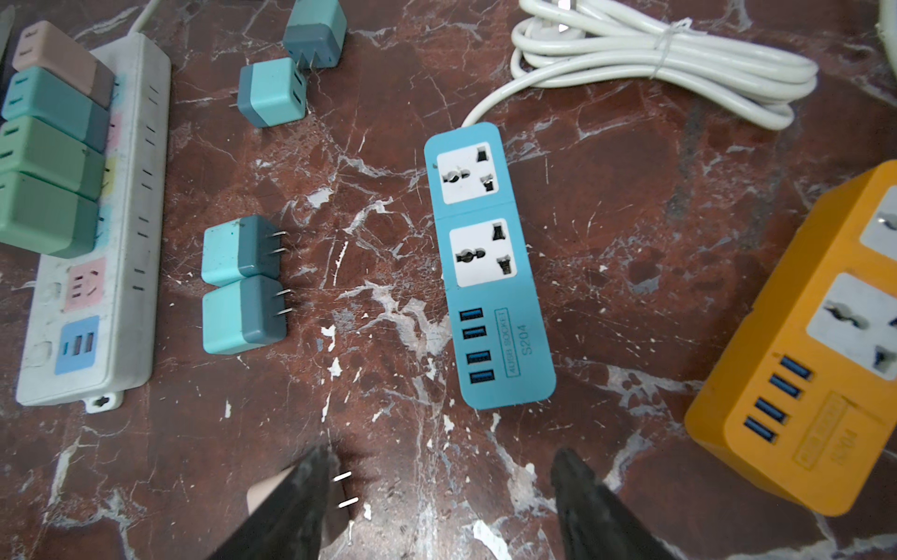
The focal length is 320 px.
How far forward along the approach axis does the white power strip seen at (91, 321) sit relative to the gripper's fingertips?
A: 17.9 centimetres
B: 8.6 centimetres
C: 12.4 centimetres
C: 12.4 centimetres
Relative to the hand, does the white power strip seen at (91, 321) fall on the left or right?
A: left
B: right
A: left
How long is a straight line from the fingertips to the blue power strip seen at (502, 353)?
A: 11.4 centimetres
B: 5.8 centimetres
C: 8.1 centimetres
C: 8.1 centimetres
